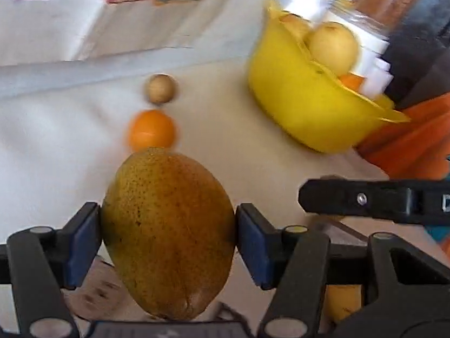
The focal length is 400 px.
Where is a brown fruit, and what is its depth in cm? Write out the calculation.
Location: (161, 89)
Edge pixels: (144, 90), (178, 90)
Apparent span = 178 - 144 = 34 px
Real span: about 2.9 cm
Depth = focal length * real span / apparent span = 400 * 2.9 / 34 = 34.1 cm
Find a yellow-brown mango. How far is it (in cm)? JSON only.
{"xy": [167, 232], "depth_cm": 12.5}
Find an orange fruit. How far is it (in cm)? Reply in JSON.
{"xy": [152, 130], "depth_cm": 27.1}
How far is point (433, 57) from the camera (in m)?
0.65
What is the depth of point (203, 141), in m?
0.34
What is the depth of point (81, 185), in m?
0.23
